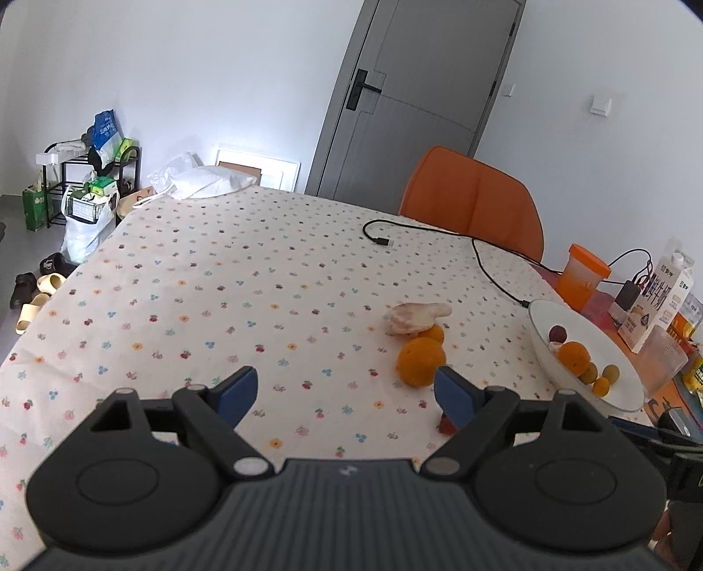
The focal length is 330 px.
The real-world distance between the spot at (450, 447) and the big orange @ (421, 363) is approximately 16.6 centimeters.
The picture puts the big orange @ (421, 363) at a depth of 22.9 centimeters.
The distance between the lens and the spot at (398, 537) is 4.1 centimeters.
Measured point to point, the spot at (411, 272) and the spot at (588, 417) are 35.7 centimeters apart.
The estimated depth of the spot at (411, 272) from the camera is 42.2 centimeters.
